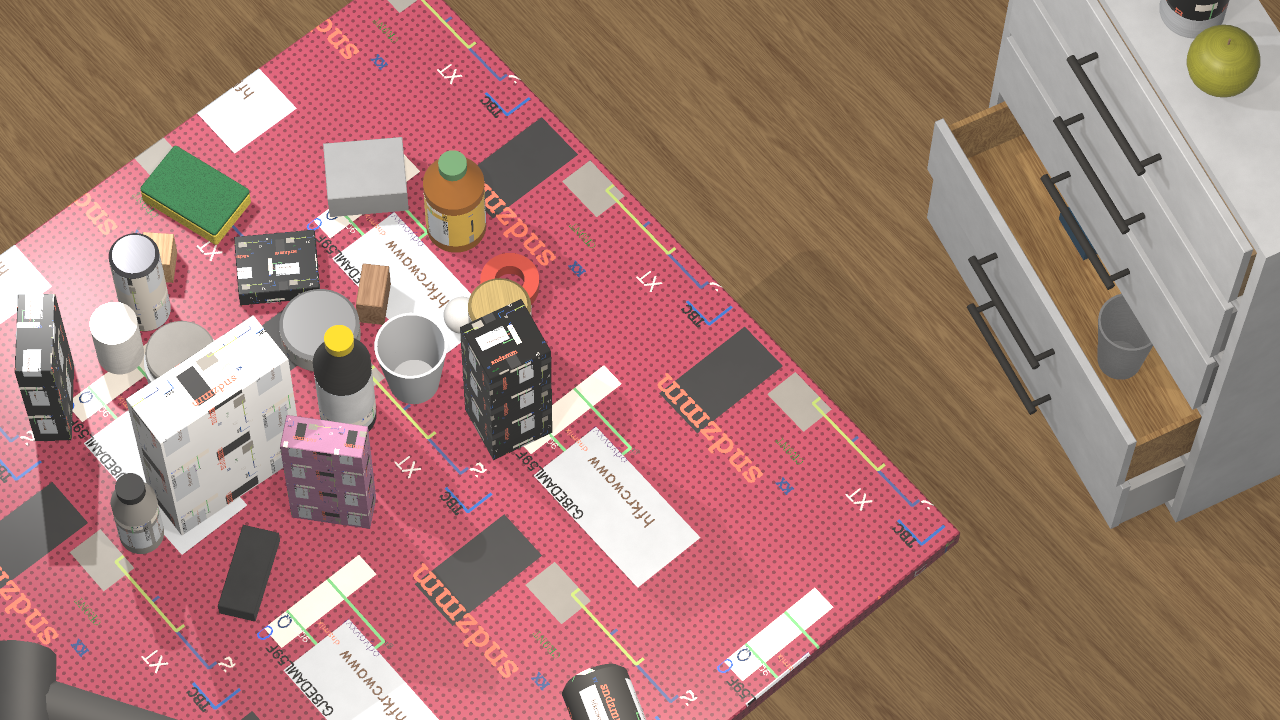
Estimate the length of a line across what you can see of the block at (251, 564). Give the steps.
True span ~ 9.8 cm
Edges: (235, 616), (262, 529)
Span in the image = sqrt((262 - 235)**2 + (616 - 529)**2) = 91 px
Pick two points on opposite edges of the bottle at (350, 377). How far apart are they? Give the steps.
True span ~ 5.8 cm
Edges: (315, 382), (372, 375)
Span in the image = sqrt((372 - 315)**2 + (382 - 375)**2) = 57 px
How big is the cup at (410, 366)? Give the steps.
True span ~ 9.6 cm
Edges: (410, 313), (410, 403)
Span in the image = 403 - 313 = 90 px
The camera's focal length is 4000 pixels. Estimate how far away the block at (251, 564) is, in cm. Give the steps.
Distance from the camera = focal length * true span / span in the image = 4000 * 9.8 / 91 = 430.8 cm
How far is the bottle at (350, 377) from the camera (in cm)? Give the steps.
Distance from the camera = focal length * true span / span in the image = 4000 * 5.8 / 57 = 407.0 cm
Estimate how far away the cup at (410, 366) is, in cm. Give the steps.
Distance from the camera = focal length * true span / span in the image = 4000 * 9.6 / 90 = 426.7 cm
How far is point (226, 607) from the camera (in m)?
4.110
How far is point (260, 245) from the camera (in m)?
4.284
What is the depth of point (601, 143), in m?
5.375
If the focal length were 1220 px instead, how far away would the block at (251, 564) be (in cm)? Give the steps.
Distance from the camera = focal length * true span / span in the image = 1220 * 9.8 / 91 = 131.4 cm
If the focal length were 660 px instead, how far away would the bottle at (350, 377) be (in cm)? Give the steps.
Distance from the camera = focal length * true span / span in the image = 660 * 5.8 / 57 = 67.2 cm
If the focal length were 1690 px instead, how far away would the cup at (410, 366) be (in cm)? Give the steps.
Distance from the camera = focal length * true span / span in the image = 1690 * 9.6 / 90 = 180.3 cm
